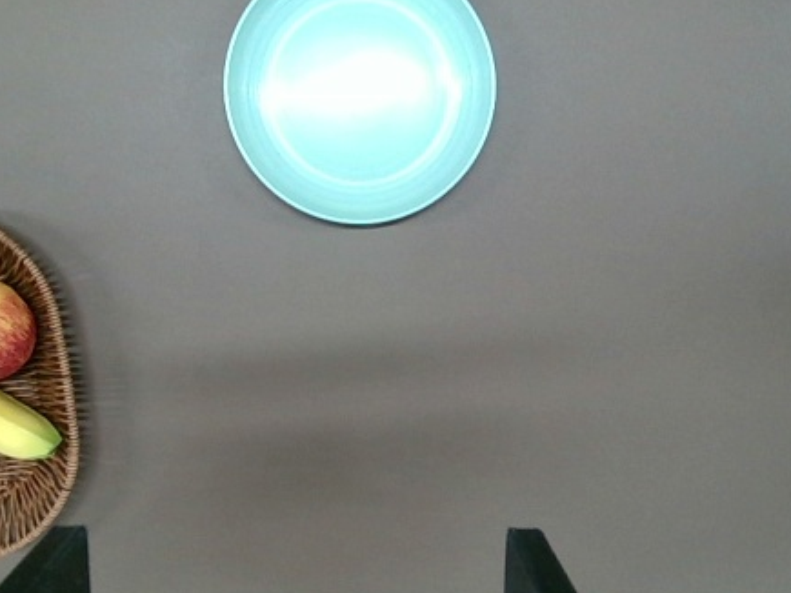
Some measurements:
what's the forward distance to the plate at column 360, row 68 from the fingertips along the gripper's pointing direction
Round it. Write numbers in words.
Thirty-eight centimetres
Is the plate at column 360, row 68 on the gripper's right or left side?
Right
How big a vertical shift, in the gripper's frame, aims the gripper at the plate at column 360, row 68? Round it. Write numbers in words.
Up: nineteen centimetres
